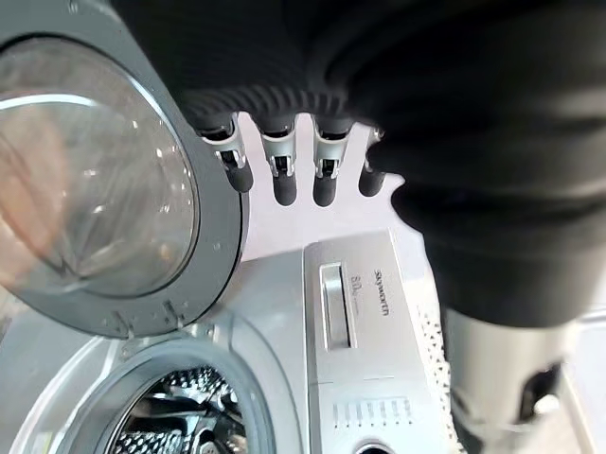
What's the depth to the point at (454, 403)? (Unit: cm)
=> Around 8.2 cm.
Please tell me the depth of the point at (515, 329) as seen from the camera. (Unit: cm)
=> The point at (515, 329) sits about 6.4 cm away.
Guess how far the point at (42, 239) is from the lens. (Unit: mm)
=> I'd estimate 364 mm.
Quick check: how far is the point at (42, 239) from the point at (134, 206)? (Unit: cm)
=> Close to 13.0 cm.
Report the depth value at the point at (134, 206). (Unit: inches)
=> Roughly 13.7 in.
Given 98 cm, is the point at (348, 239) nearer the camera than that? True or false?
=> True.
